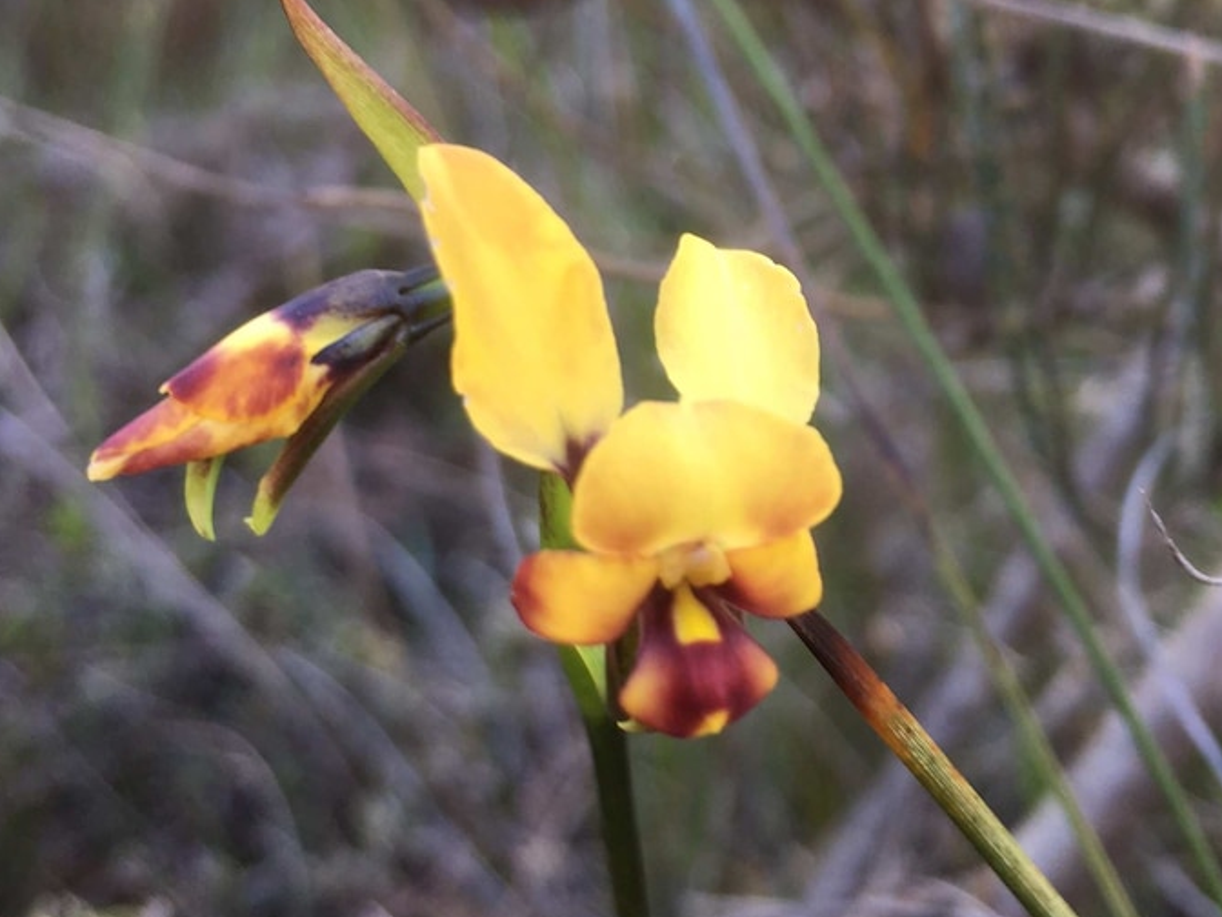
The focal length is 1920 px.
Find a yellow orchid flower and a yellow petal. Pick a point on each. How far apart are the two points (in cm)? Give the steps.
Yellow orchid flower: pixel (644, 463), depth ≈ 12.3 cm
Yellow petal: pixel (519, 310), depth ≈ 12.6 cm
Offset across the image ≈ 1.3 cm
Depth offset = 12.6 − 12.3 = 0.3 cm
Distance = √(offset across the image² + depth offset²) = √(1.3² + 0.3²) = 1.3 cm
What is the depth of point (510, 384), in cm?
12.8
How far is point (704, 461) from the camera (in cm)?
12.3
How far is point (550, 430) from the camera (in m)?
0.132
